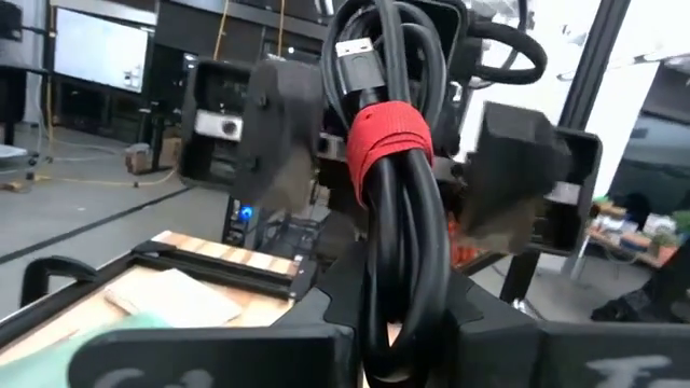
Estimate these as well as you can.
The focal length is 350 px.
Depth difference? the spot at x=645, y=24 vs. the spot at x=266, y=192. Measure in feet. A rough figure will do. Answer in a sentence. The depth gap between the spot at x=266, y=192 and the farther spot at x=645, y=24 is 10 feet.
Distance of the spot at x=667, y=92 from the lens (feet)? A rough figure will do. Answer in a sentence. From the lens, the spot at x=667, y=92 is about 13 feet away.
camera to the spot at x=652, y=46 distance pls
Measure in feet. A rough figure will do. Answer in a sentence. In camera coordinates, the spot at x=652, y=46 has a depth of 11 feet.
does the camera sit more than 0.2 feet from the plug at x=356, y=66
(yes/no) Yes
